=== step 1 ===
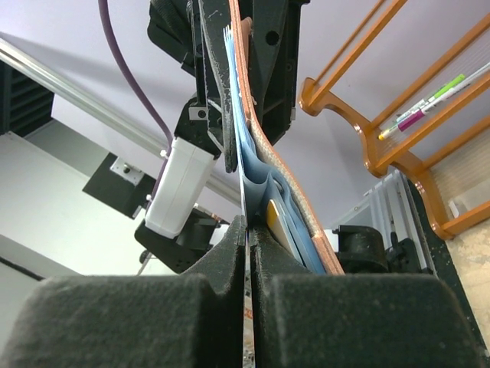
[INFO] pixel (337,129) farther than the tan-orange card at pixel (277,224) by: 0.526 m
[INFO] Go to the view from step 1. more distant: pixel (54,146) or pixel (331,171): pixel (54,146)
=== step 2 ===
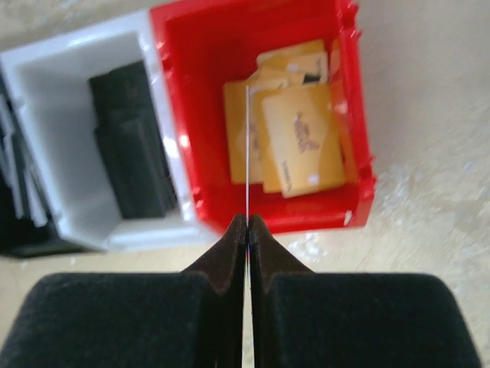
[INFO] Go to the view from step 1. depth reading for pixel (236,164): 0.154 m
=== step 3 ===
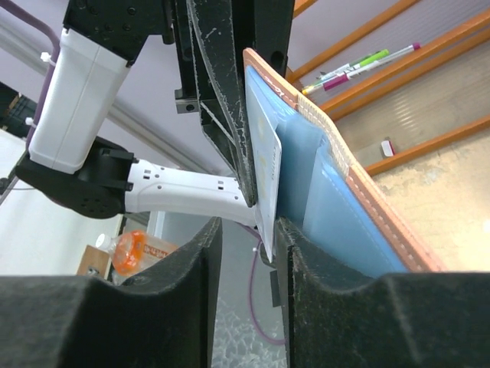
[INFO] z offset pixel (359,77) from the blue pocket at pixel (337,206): 0.345 m
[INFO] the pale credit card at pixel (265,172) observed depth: 0.146 m
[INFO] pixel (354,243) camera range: 0.096 m
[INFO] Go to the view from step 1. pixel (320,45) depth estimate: 0.534 m
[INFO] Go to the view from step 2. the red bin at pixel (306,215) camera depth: 0.237 m
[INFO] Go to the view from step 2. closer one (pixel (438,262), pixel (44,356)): pixel (44,356)
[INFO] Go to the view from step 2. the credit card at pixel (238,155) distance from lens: 0.260 m
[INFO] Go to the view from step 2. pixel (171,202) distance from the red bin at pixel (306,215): 0.126 m
